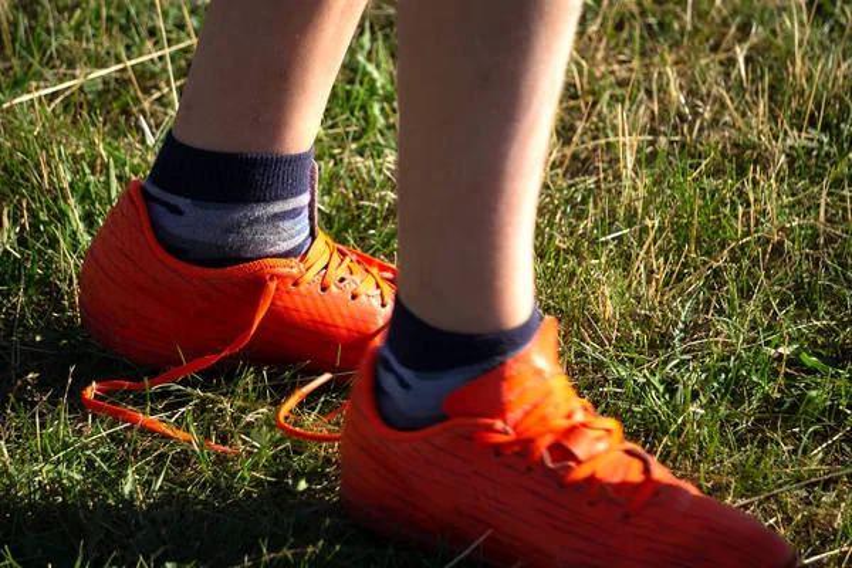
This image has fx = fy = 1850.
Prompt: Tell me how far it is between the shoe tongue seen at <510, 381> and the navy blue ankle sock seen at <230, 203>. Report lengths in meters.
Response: about 0.223 meters

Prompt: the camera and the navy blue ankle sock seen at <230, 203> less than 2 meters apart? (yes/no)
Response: yes

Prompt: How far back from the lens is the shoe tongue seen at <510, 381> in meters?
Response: about 0.882 meters

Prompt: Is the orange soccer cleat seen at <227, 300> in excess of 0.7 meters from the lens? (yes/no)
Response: yes

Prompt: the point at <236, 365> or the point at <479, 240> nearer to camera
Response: the point at <479, 240>

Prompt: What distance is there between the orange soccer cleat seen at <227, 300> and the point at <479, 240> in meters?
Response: about 0.219 meters

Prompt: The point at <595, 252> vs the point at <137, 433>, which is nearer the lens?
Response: the point at <137, 433>

